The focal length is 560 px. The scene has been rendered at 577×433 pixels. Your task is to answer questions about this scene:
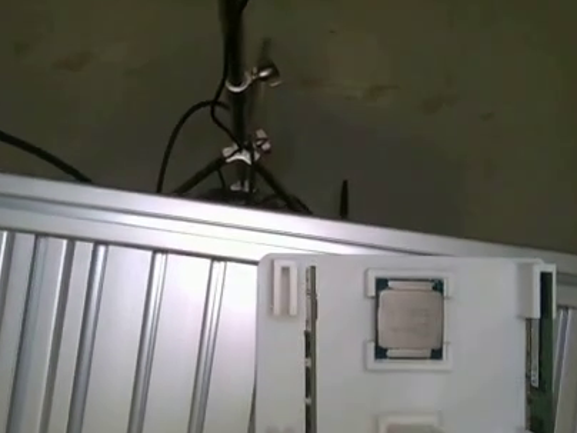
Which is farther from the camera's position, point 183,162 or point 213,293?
point 183,162

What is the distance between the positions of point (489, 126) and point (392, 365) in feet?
3.58

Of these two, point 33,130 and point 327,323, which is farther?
point 33,130

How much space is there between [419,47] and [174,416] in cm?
118.2

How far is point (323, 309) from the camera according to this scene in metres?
0.37

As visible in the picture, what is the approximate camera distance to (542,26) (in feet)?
4.55

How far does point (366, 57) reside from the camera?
4.381 ft

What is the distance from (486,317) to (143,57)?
1097 mm

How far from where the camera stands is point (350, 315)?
0.37 metres

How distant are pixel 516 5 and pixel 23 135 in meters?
1.18

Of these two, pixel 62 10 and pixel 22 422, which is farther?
pixel 62 10

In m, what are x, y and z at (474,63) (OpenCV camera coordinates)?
(0.434, -0.354, 1.356)

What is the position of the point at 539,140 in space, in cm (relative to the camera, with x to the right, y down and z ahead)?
(58.0, -17.3, 133.2)

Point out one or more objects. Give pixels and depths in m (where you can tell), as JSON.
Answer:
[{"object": "white holder", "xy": [446, 390], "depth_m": 0.367}, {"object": "ram", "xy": [310, 360]}, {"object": "square processor chip", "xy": [407, 319], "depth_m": 0.360}]

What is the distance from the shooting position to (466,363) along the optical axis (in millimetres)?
371

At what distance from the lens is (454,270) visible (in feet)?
1.25

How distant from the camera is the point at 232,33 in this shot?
0.45m

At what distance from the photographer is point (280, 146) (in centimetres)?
127.8
